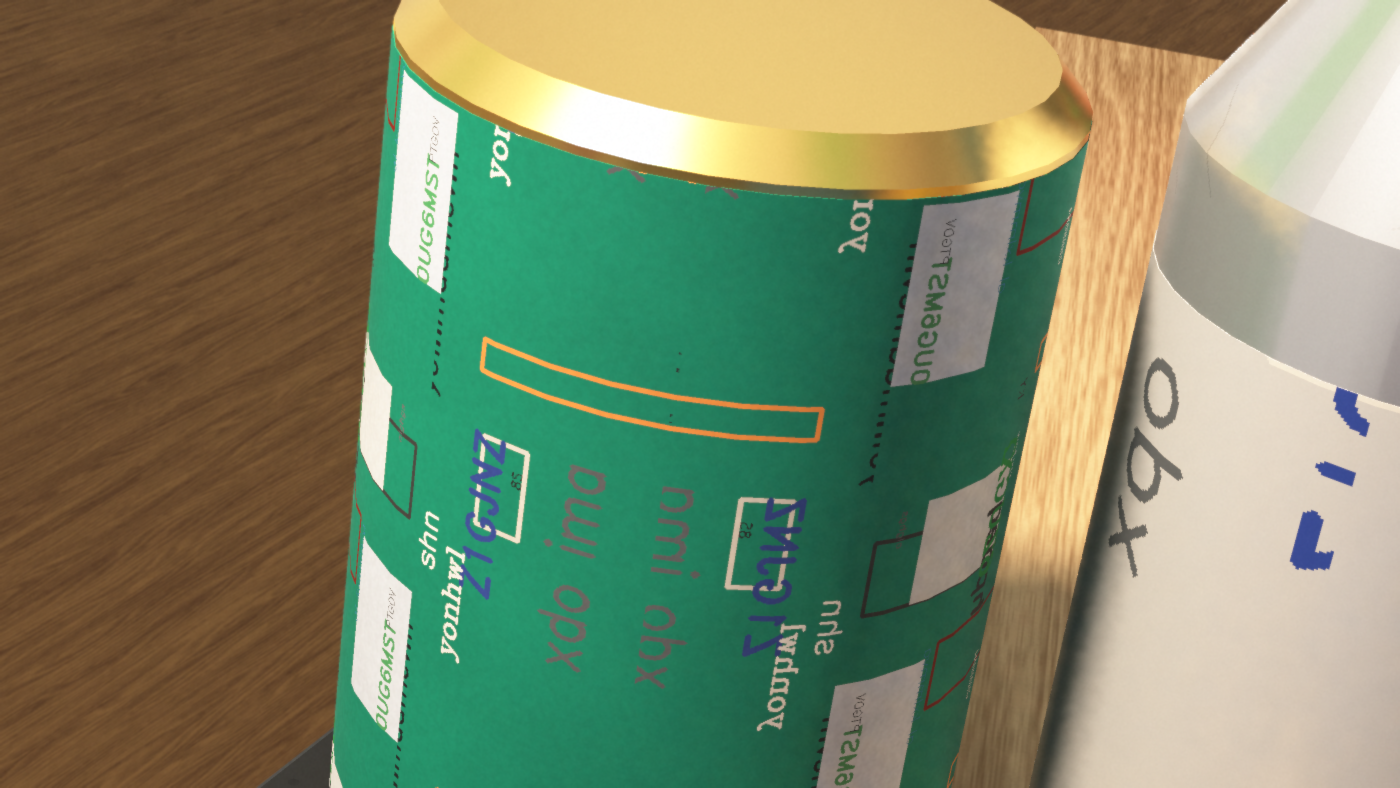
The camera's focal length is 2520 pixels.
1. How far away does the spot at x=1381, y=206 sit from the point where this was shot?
23.9 centimeters
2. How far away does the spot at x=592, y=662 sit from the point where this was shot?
25.7 centimeters
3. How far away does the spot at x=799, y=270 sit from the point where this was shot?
23.7 centimeters
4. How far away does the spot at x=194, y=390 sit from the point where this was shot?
216.4 centimeters
